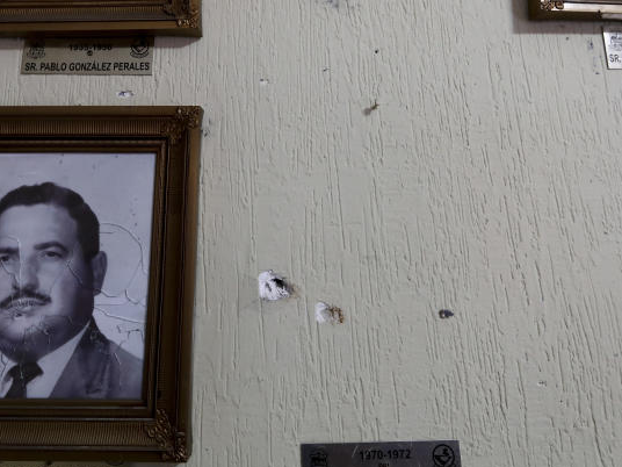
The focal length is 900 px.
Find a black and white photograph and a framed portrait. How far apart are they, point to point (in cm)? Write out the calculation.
Black and white photograph: pixel (60, 278), depth ≈ 89.4 cm
Framed portrait: pixel (55, 288), depth ≈ 89.0 cm
Gap in the image plane ≈ 1.1 cm
Depth gap = 89.4 - 89.0 = 0.4 cm
Total distance = √(gap in the image plane² + depth gap²) = √(1.1² + 0.4²) = 1.2 cm
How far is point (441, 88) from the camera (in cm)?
95.4
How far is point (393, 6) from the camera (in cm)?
98.2
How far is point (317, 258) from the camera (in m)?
0.902
